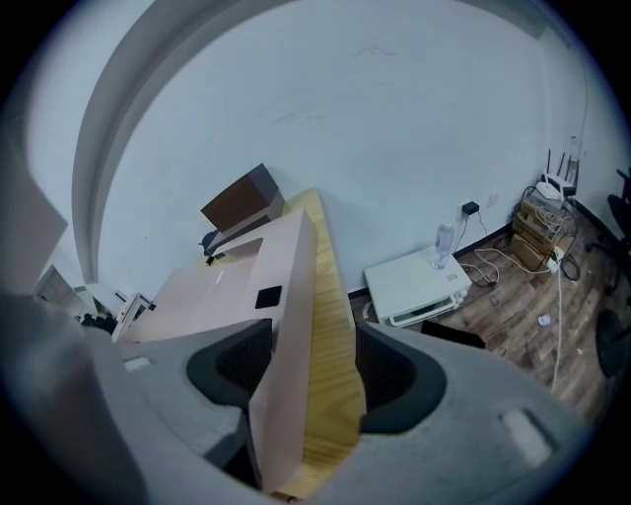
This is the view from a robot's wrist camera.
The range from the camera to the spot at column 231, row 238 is 14.3 in.
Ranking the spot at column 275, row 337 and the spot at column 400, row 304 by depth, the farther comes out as the spot at column 400, row 304.
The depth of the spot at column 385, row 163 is 15.9 in.
